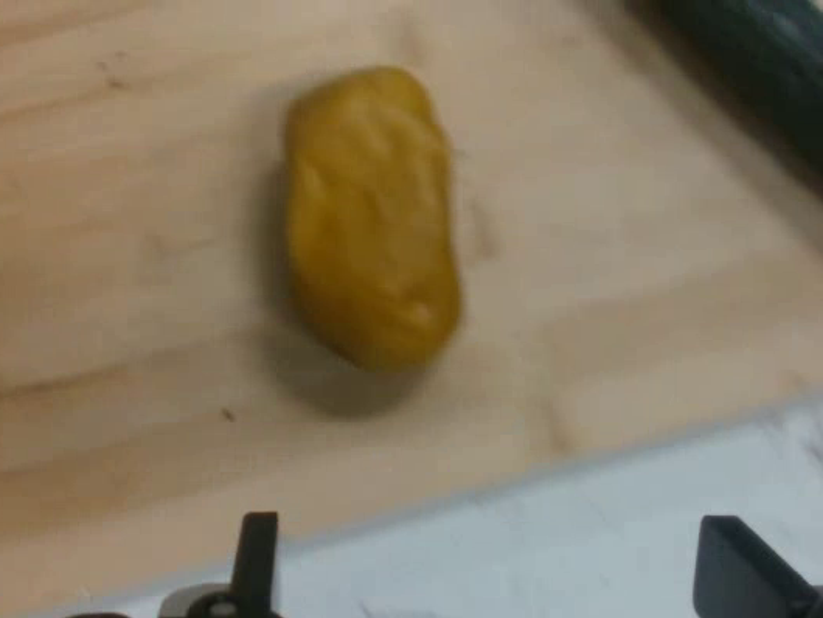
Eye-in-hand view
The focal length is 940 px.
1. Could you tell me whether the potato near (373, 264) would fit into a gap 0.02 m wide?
Nope
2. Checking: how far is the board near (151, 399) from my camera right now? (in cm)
Approximately 31.0 cm
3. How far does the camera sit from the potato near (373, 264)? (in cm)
Approximately 27.7 cm
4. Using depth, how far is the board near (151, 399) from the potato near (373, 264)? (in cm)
Approximately 8.9 cm
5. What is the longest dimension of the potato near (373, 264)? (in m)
Approximately 0.094 m
